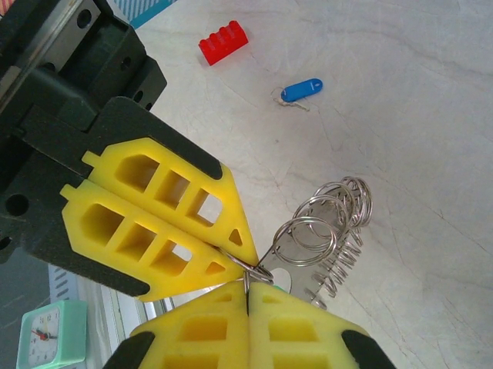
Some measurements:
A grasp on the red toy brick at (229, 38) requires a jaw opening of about 3.5 centimeters.
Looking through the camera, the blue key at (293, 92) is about 35.0 centimeters away.
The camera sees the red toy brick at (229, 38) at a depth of 41.2 centimeters.
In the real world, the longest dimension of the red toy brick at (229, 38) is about 6.2 centimeters.
